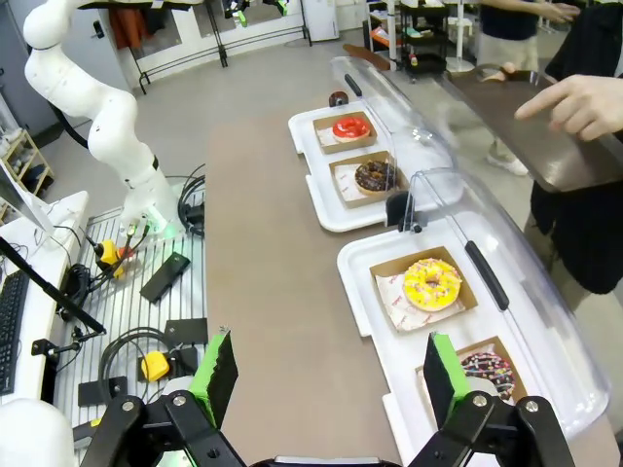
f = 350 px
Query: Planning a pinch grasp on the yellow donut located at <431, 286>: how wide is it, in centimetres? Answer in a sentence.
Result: Width-wise, the yellow donut located at <431, 286> comes in at 9.2 cm.
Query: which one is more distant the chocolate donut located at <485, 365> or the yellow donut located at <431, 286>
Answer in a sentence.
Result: Checking the chocolate donut located at <485, 365> against the yellow donut located at <431, 286>, the farther from the camera turns out to be the yellow donut.
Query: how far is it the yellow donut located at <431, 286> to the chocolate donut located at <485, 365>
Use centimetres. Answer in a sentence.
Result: The chocolate donut located at <485, 365> lies at a distance from the yellow donut located at <431, 286> of about 15.7 cm.
